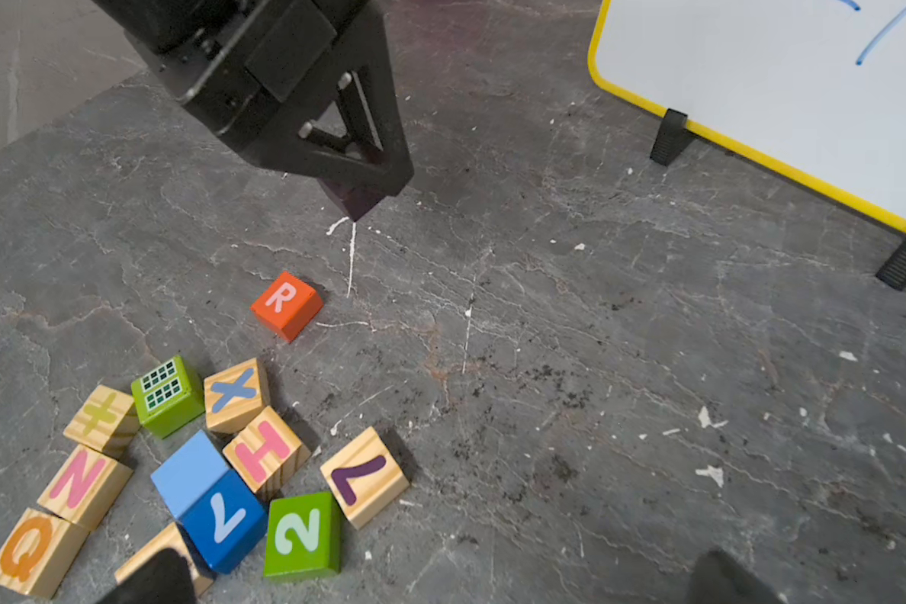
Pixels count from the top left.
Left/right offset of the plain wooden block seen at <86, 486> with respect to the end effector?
181 millimetres left
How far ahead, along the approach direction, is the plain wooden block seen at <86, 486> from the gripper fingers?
120 millimetres
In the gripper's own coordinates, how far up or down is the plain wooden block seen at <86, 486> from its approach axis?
111 millimetres down
